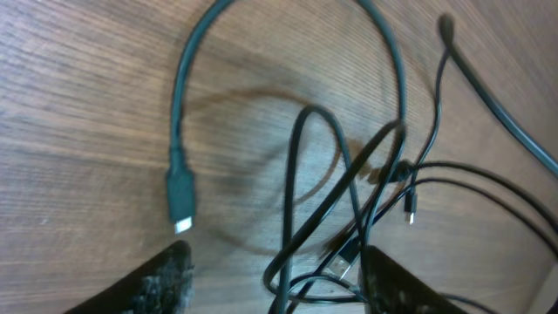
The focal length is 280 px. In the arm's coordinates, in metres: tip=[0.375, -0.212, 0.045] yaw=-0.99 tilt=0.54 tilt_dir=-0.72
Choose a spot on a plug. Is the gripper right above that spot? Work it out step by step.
Plug: pixel (180, 187)
Going straight down, the gripper lands at: (218, 191)
Gap right in the image: about -0.018 m
Gap up in the image: about 0.008 m
Image right, in the arm's axes = (cos(yaw), sin(yaw)) = (cos(-0.99), sin(-0.99)) = (0.549, -0.836)
Image up, in the arm's axes = (-sin(yaw), cos(yaw)) = (0.836, 0.549)
Move = gap right * image right + gap up * image up = -0.018 * (0.549, -0.836) + 0.008 * (0.836, 0.549) = (-0.003, 0.019) m
Target = tip + move = (0.375, -0.212) + (-0.003, 0.019) = (0.372, -0.193) m
Distance to move = sqrt((-0.003)^2 + 0.019^2) = 0.019 m
Lined up (within 0.02 m)? 0.019 < 0.02, so yes
